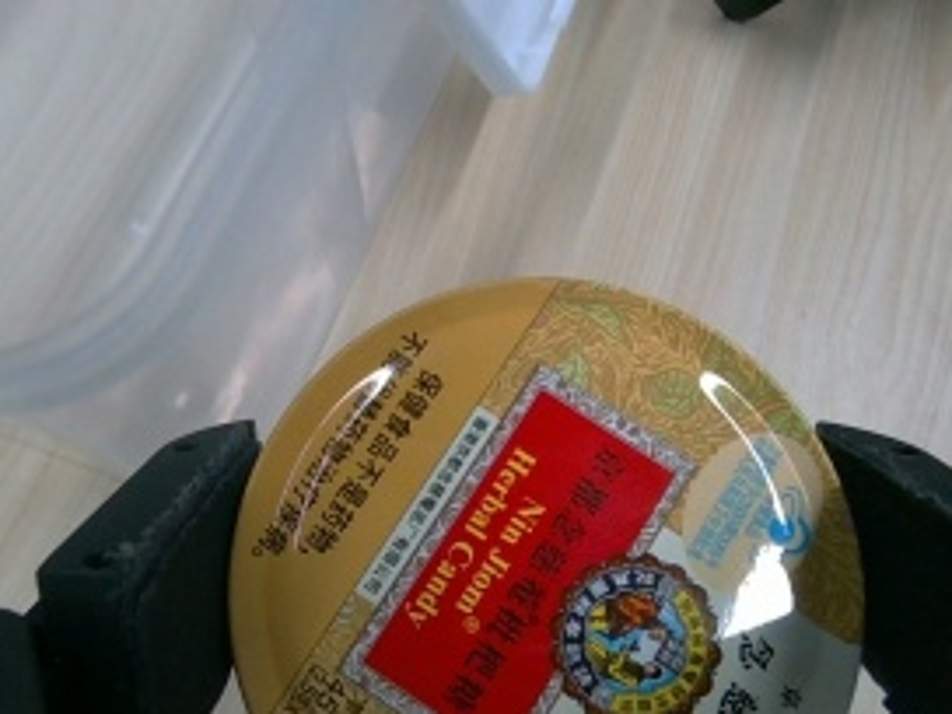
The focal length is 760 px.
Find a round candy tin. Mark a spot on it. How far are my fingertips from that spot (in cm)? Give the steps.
Where the fingertips would meet: pixel (534, 463), depth ~ 11.2 cm
Round candy tin: pixel (551, 575), depth ~ 7.8 cm
Ahead = object depth - fingertip depth = 7.8 - 11.2 = -3.4 cm
Right of the fingertips ~ -0.2 cm
Down from the fingertips ~ 0.9 cm
Total distance = sqrt(ahead**2 + right**2 + down**2) = sqrt((-3.4)**2 + (-0.2)**2 + 0.9**2) = 3.5 cm
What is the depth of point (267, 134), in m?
0.251
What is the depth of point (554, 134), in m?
0.254
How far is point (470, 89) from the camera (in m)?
0.259
